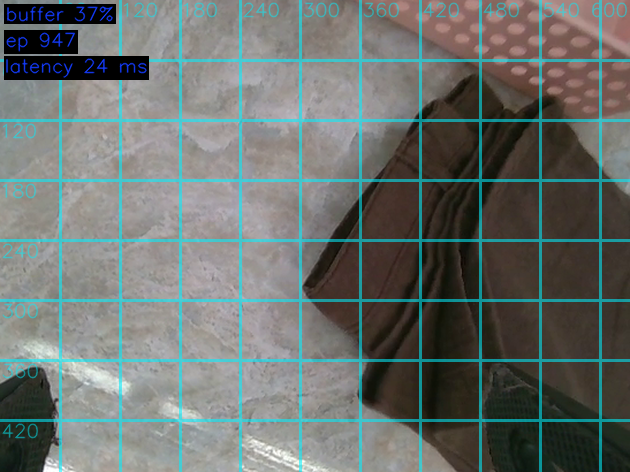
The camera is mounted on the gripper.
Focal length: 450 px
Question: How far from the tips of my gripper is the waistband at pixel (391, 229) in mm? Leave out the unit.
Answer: 180

